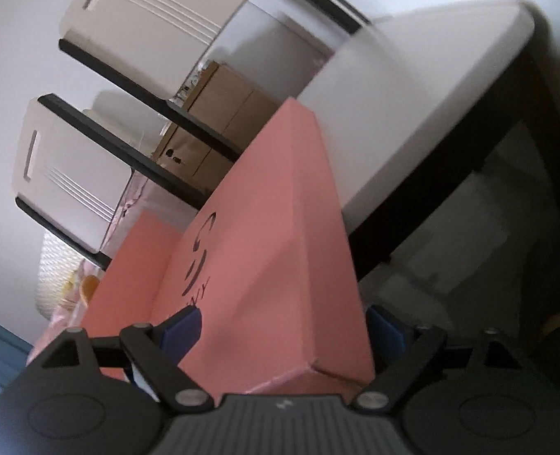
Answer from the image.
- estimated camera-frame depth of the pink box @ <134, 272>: 41.2 cm
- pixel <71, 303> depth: 110.7 cm
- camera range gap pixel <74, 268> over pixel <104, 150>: 110.0 cm
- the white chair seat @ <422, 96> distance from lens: 17.7 cm
